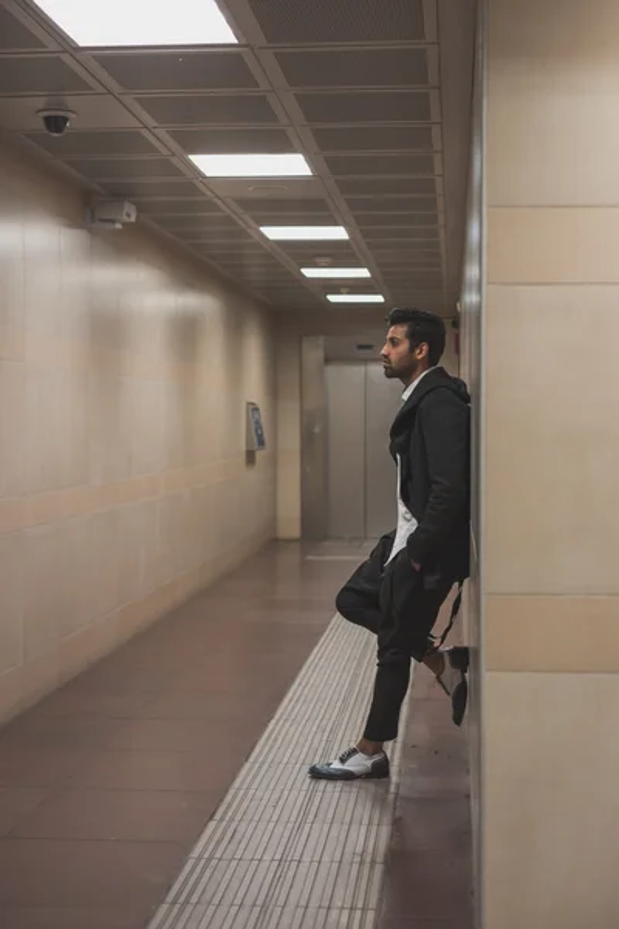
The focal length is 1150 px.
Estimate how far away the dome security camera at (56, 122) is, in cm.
494.9
